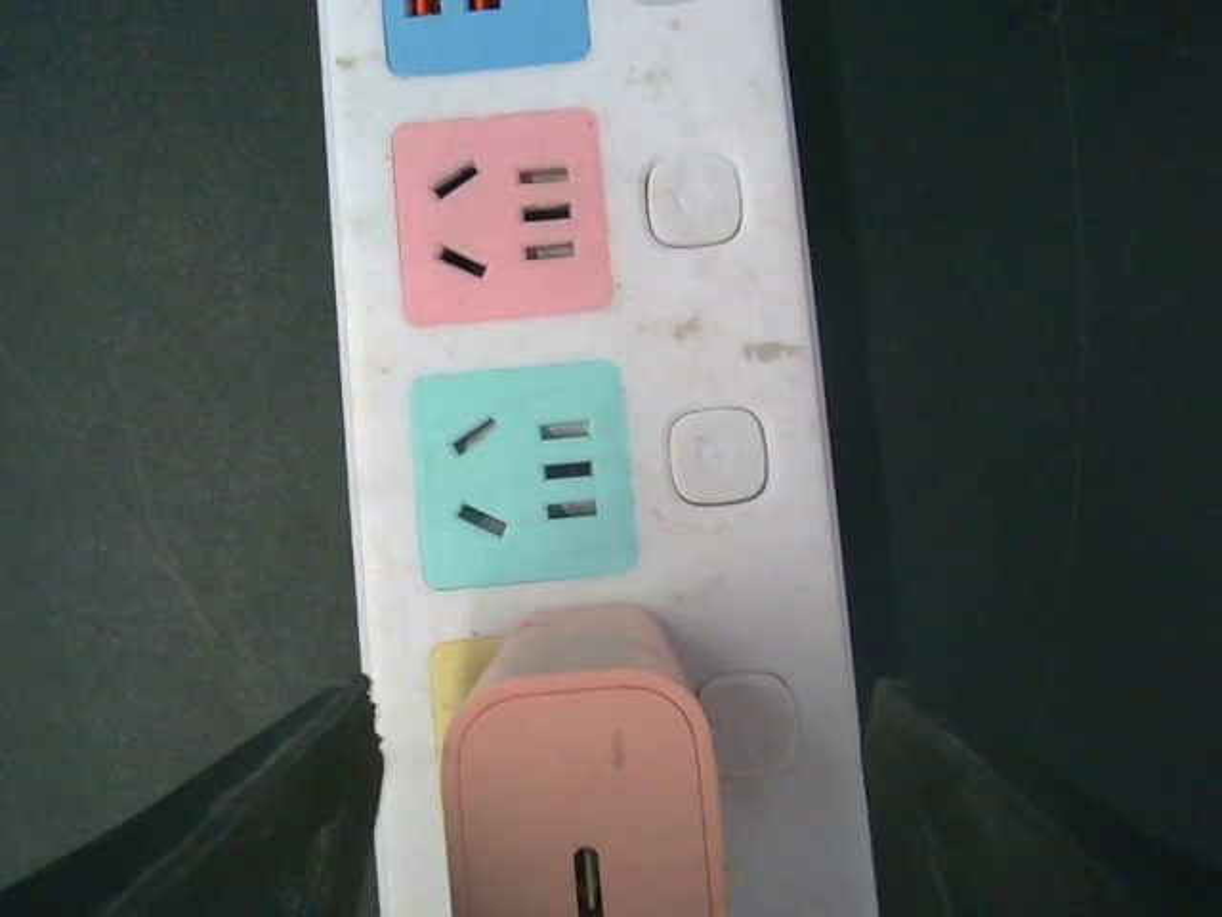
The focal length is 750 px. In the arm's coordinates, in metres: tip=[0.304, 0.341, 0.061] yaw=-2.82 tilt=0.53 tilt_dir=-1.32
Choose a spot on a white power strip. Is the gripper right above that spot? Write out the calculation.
White power strip: pixel (608, 237)
Going straight down, the gripper lands at: (624, 721)
Gap right in the picture ≈ -0.002 m
Gap up in the picture ≈ 0.071 m
Picture right, in the arm's axes = (cos(yaw), sin(yaw)) = (cos(-2.82), sin(-2.82)) = (-0.949, -0.316)
Picture up, in the arm's axes = (-sin(yaw), cos(yaw)) = (0.316, -0.949)
Move = gap right × picture right + gap up × picture up = -0.002 × (-0.949, -0.316) + 0.071 × (0.316, -0.949) = (0.024, -0.067) m
Goal = tip + move = (0.304, 0.341) + (0.024, -0.067) = (0.328, 0.274) m
Distance to move = √(0.024² + (-0.067)²) = 0.071 m
Lined up (within 0.02 m)? 0.071 ≥ 0.02, so no
